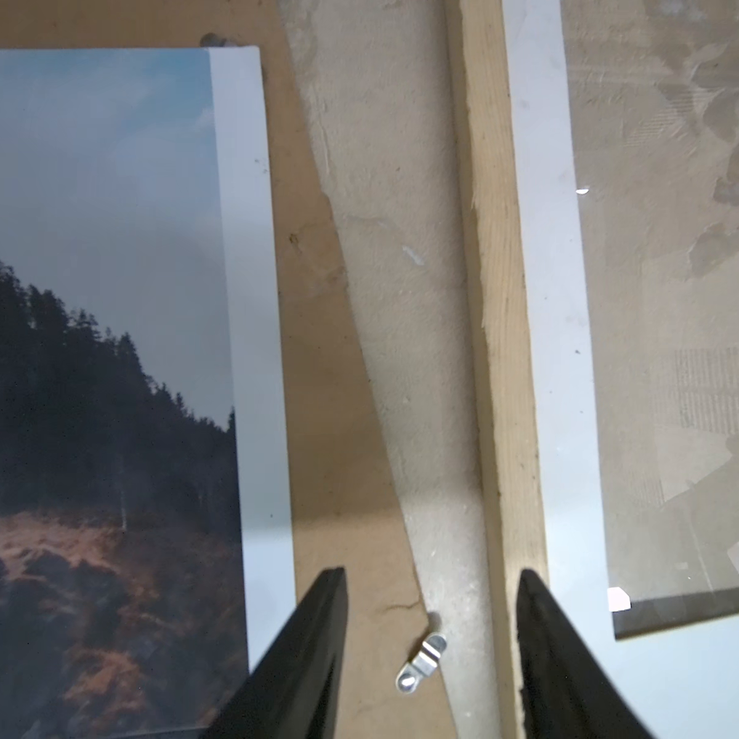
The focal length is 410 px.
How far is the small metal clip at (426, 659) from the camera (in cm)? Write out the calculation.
Real span ~ 2.3 cm
Opposite edges: (402, 691), (444, 636)
Span in pixels = sqrt((444 - 402)**2 + (691 - 636)**2) = 69 px
Depth = focal length * real span / span in pixels = 410 * 2.3 / 69 = 13.7 cm
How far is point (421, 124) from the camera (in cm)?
14.9
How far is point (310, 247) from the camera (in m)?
0.143
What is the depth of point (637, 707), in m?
0.149
